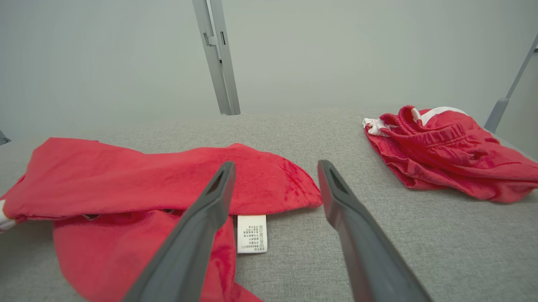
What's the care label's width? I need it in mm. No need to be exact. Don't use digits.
Twenty-six millimetres

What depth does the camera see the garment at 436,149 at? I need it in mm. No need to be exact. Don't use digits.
Two hundred ten millimetres

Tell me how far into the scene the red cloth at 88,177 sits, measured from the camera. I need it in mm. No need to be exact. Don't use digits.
Two hundred nine millimetres

